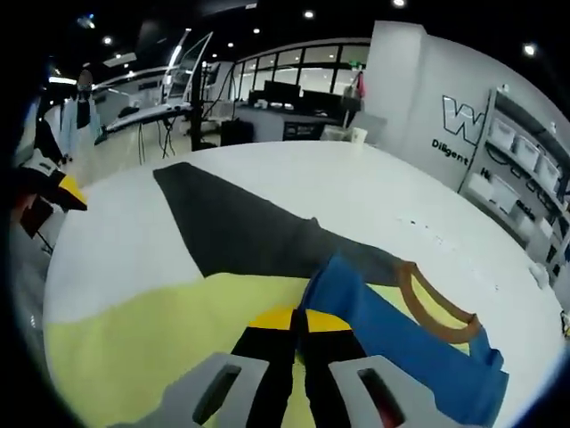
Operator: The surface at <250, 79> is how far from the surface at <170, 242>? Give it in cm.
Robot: It's about 649.2 centimetres.
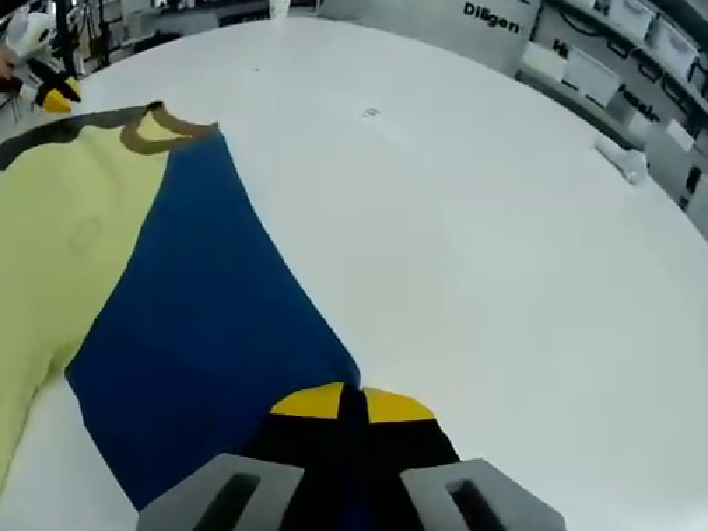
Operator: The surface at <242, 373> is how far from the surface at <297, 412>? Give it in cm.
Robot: It's about 4.4 centimetres.
